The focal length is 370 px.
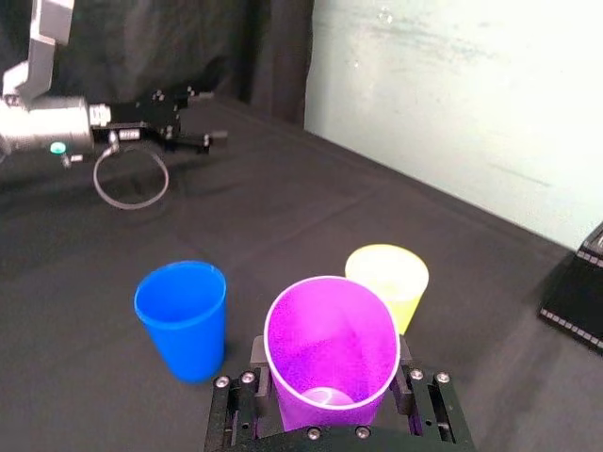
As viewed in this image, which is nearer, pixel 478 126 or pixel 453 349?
pixel 453 349

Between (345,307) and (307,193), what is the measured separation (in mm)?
373

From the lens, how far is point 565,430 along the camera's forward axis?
0.277 m

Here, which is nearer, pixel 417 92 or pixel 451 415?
pixel 451 415

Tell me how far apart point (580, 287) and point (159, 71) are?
849 mm

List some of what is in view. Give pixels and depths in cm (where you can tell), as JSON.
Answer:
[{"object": "yellow-green cup", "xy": [388, 281], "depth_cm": 29.7}, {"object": "purple cup", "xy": [330, 349], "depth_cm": 19.4}, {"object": "blue cup", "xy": [181, 315]}]

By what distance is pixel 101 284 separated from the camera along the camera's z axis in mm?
381

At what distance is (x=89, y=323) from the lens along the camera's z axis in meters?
0.341

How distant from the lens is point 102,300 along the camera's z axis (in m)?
0.364

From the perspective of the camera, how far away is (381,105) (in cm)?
90.6

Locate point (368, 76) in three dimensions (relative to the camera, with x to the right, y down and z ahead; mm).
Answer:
(155, -379, 901)

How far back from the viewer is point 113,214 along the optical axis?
0.485 m

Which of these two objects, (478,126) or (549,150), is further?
(478,126)

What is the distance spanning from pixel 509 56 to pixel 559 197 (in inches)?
10.60

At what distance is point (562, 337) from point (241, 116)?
678 millimetres

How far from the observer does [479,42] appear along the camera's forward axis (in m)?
0.683

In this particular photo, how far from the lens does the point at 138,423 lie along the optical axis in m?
0.270

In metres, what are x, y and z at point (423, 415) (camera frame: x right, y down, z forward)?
(0.045, 0.071, 0.142)
